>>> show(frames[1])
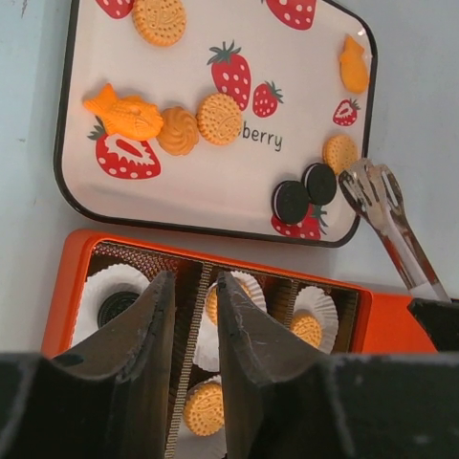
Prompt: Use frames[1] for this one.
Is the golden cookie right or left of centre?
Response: right

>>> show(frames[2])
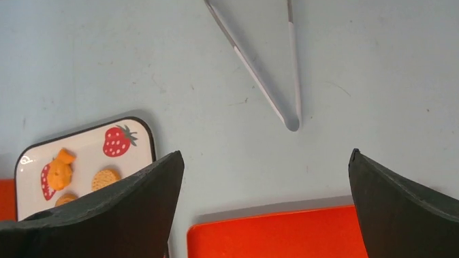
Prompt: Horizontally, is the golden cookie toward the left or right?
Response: left

